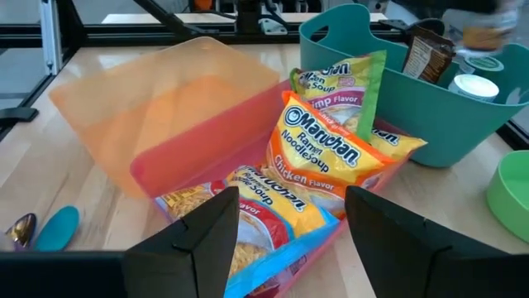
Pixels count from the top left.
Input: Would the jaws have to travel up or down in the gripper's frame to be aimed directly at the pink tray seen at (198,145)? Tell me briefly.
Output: Move down.
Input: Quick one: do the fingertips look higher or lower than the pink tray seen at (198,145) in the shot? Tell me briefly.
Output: The fingertips are lower in the shot.
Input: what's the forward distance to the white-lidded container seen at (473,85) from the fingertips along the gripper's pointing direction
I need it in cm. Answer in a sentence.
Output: The forward offset of the white-lidded container seen at (473,85) from the gripper's fingertips along the gripper's pointing direction is 20.5 centimetres.
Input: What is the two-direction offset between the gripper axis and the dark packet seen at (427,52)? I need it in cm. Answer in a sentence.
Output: The gripper should go 21.6 centimetres to the right and 5.3 centimetres up.
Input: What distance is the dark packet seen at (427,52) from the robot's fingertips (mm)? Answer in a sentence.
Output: The Euclidean distance from the gripper fingertips to the dark packet seen at (427,52) is 373 millimetres.
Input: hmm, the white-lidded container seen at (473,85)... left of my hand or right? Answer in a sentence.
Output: Measured against the claw, the white-lidded container seen at (473,85) lies right.
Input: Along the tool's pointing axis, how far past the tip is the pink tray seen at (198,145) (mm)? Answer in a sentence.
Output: Moving straight along its axis, the tool tip reaches the level of the pink tray seen at (198,145) after 196 millimetres.
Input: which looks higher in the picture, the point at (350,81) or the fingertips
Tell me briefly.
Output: In the picture, the point at (350,81) appears higher than the fingertips.
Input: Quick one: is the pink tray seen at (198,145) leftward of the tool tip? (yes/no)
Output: Yes
